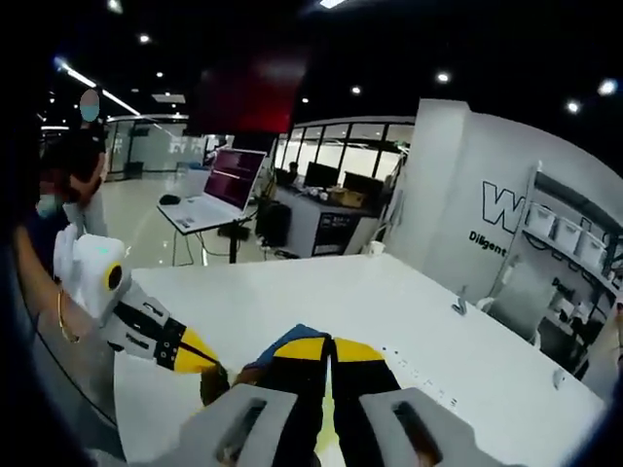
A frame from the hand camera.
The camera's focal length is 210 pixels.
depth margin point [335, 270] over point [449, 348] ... 26.7 cm
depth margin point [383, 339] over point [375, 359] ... 35.9 cm
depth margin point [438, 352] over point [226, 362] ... 13.5 cm
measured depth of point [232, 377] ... 25.9 cm
